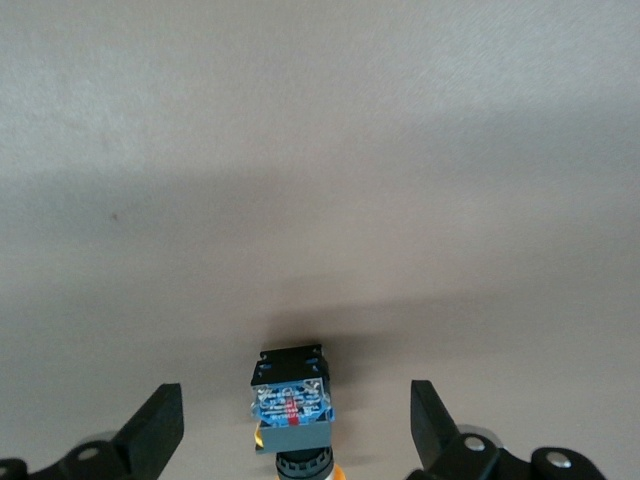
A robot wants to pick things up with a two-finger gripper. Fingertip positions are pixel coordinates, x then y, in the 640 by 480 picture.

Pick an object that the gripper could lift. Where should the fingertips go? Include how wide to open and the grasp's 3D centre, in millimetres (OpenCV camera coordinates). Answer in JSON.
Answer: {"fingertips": [[234, 386], [355, 396]], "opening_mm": 61, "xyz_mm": [-14, 75, 197]}

